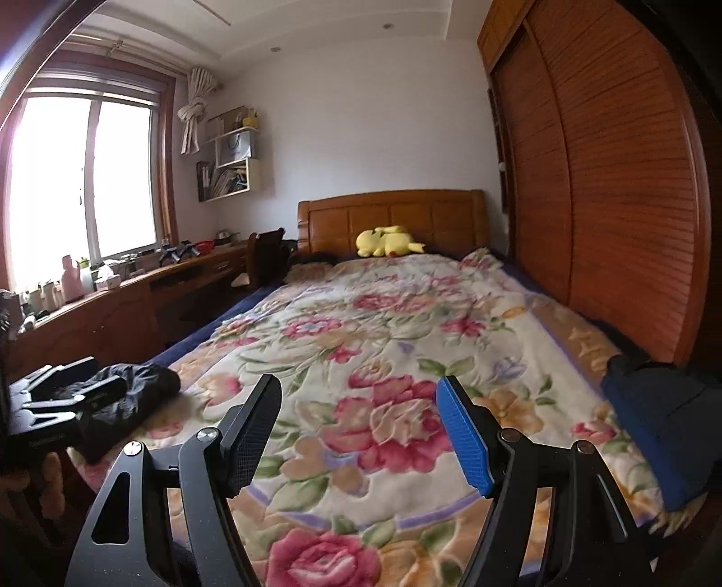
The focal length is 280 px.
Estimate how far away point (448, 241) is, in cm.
188.6
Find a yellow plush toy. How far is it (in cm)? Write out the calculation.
Position in the image: (392, 241)
Edges: (356, 244), (412, 239)
Size in pixels = sqrt((412 - 356)^2 + (244 - 239)^2) = 56 px
Real size ≈ 34.9 cm
Depth = focal length * real size / size in pixels = 280 * 34.9 / 56 = 174.5 cm
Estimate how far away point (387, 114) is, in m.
1.706
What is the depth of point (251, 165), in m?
1.767
